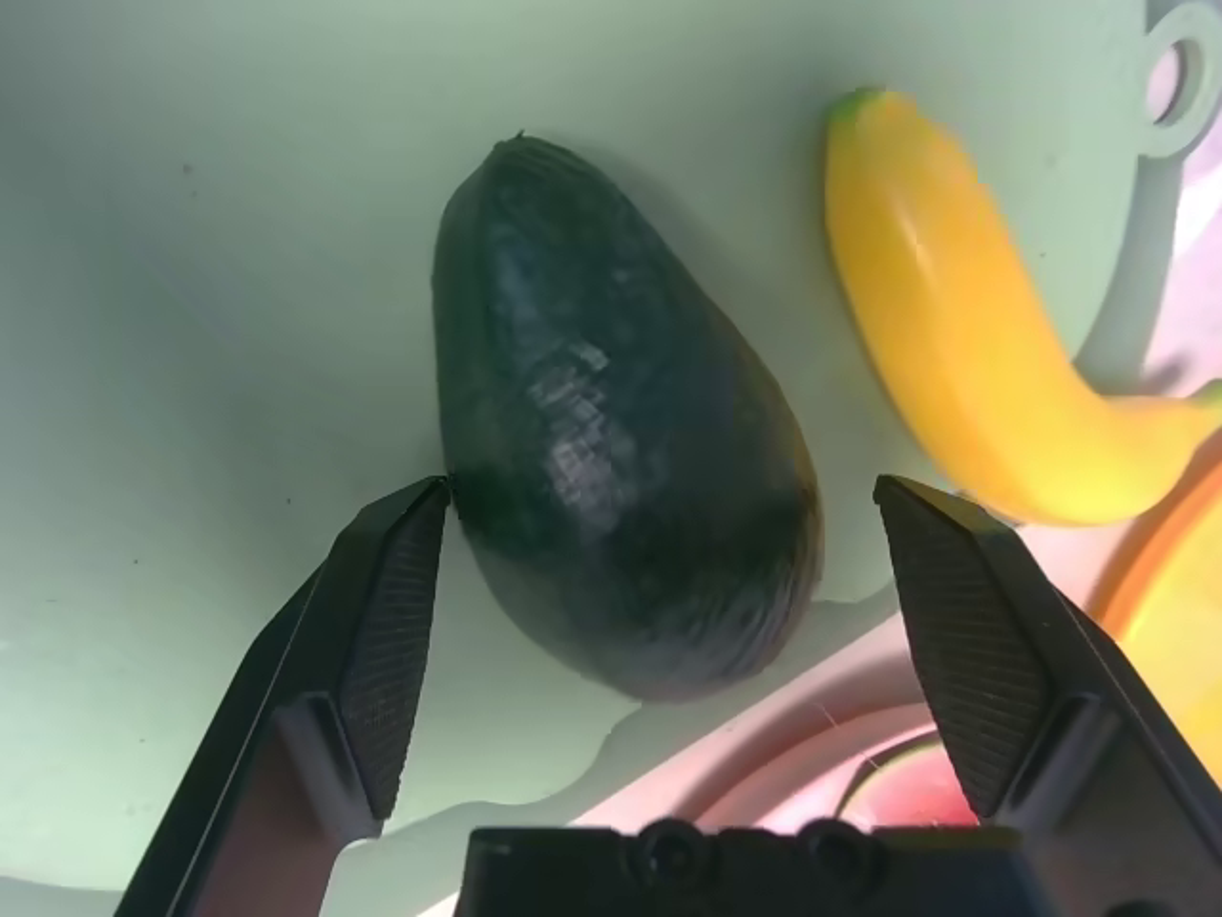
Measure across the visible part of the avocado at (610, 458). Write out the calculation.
Physical size ≈ 8.9 cm
Edge pixels: (437, 238), (770, 661)
Size in pixels = sqrt((770 - 437)^2 + (661 - 238)^2) = 538 px
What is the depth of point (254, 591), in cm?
14.2
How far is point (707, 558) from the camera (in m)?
0.11
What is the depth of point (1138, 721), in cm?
7.3
